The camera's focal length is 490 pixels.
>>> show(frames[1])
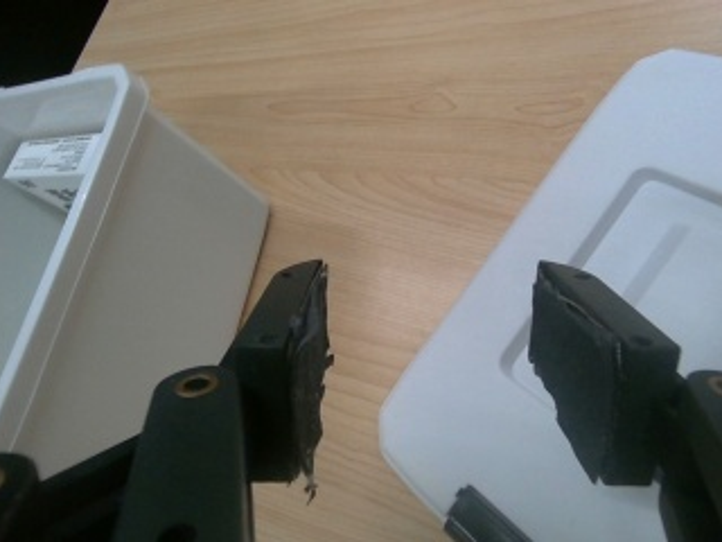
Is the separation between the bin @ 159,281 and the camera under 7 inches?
No.

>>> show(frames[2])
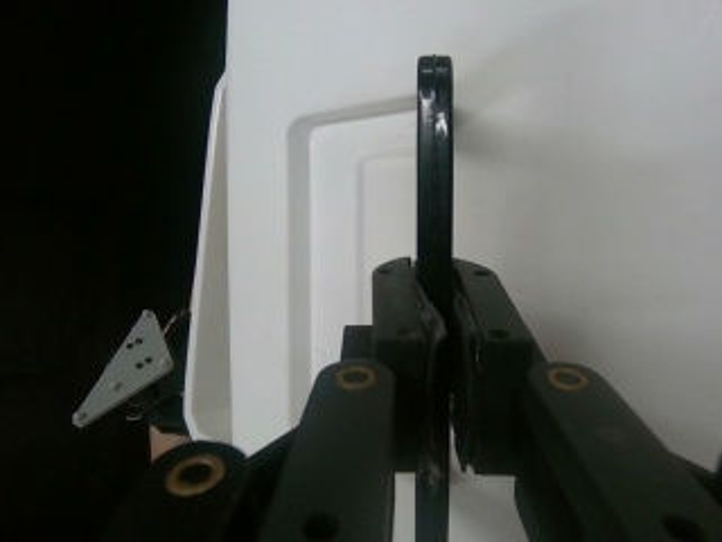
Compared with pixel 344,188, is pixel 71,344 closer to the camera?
No.

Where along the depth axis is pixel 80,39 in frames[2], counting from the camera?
39.9 inches.

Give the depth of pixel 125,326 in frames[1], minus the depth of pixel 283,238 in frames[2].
2.8 inches.

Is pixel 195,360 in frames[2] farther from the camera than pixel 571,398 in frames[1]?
Yes.

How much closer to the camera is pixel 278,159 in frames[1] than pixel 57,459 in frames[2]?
29.7 inches.

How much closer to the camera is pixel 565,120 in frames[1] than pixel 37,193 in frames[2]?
29.9 inches.

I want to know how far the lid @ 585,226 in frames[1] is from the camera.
8.2 inches.

